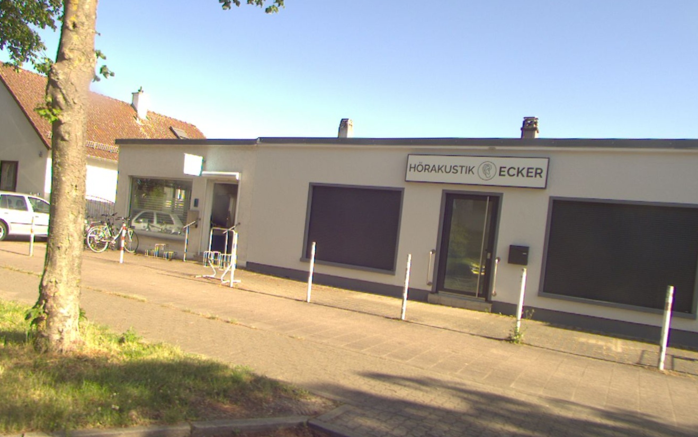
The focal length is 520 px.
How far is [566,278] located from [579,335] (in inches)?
54.3

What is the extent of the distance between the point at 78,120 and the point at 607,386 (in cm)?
616

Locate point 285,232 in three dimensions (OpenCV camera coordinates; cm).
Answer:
(-168, 35, 1364)

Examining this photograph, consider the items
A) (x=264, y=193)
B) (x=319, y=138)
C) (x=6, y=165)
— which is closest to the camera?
(x=319, y=138)

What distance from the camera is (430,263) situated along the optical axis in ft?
38.1

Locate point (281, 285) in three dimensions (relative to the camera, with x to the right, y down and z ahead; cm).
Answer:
(-160, 151, 1219)

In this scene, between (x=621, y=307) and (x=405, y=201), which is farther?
(x=405, y=201)

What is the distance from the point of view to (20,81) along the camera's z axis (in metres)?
20.9

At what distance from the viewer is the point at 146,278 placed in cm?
1089

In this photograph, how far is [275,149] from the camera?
13940 mm

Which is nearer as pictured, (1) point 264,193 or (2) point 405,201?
(2) point 405,201

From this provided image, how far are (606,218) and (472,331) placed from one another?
12.3 ft

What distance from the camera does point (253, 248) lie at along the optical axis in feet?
46.2

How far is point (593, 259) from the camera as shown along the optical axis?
10.3 m

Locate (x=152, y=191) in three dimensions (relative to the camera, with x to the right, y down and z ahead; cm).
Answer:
(-673, -89, 1768)

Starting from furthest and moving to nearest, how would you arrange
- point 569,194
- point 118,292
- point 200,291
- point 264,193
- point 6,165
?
1. point 6,165
2. point 264,193
3. point 569,194
4. point 200,291
5. point 118,292

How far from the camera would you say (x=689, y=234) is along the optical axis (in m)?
9.68

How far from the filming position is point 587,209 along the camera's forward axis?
10.5m

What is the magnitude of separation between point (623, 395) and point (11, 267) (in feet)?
35.2

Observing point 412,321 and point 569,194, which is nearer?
point 412,321

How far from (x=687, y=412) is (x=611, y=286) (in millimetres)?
5072

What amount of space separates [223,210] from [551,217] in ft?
43.2

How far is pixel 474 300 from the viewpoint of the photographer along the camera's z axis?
37.1 ft
